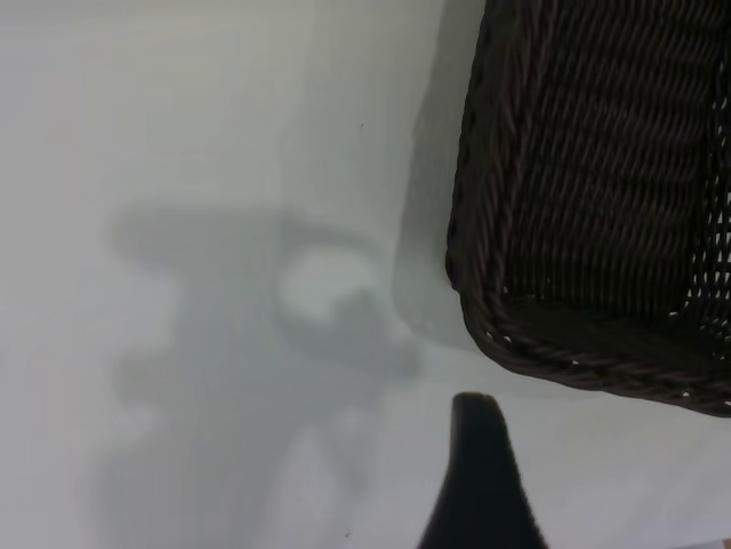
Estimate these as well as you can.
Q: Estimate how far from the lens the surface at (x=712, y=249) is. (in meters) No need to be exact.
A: Roughly 0.39 meters
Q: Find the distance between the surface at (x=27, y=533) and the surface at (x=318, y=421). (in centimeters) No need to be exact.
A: Roughly 16 centimeters
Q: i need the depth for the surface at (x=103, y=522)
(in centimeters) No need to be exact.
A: Roughly 37 centimeters
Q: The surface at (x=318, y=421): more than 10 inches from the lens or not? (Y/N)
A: Y
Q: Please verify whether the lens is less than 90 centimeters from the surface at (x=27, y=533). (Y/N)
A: Y
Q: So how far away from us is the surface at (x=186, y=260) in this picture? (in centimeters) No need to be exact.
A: Roughly 37 centimeters
